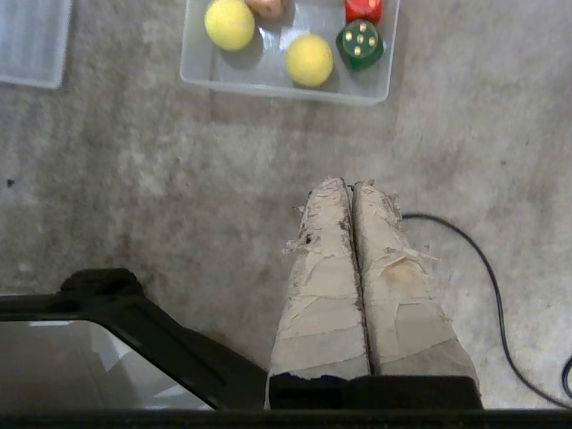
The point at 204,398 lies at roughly 0.355 meters from the camera.
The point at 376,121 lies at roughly 0.542 meters from the camera.
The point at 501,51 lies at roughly 0.512 meters from the camera.
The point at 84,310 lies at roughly 0.357 meters from the camera.
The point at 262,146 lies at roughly 0.568 meters from the camera.
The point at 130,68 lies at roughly 0.588 meters from the camera.
